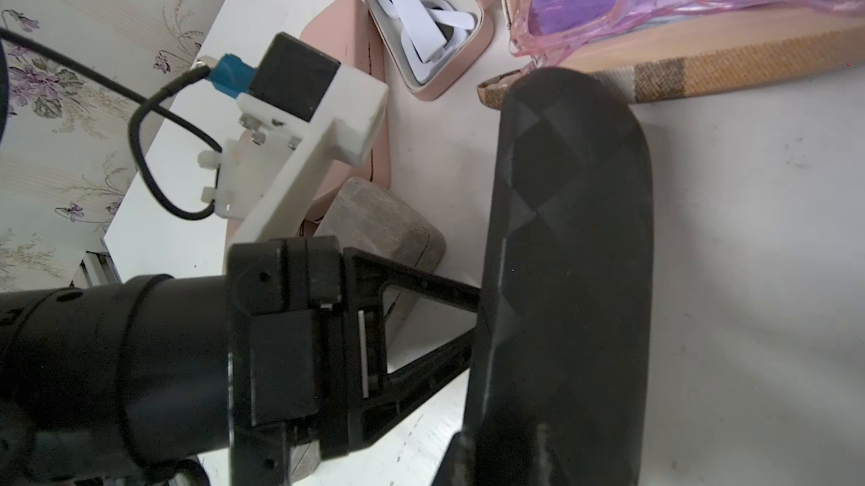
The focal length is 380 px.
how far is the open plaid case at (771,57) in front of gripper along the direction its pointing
approximately 3.3 in

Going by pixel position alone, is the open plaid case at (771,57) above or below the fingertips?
above

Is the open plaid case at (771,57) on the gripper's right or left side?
right

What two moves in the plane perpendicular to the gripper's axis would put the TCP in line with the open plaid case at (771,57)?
3.8 in to the right; 3.2 in up

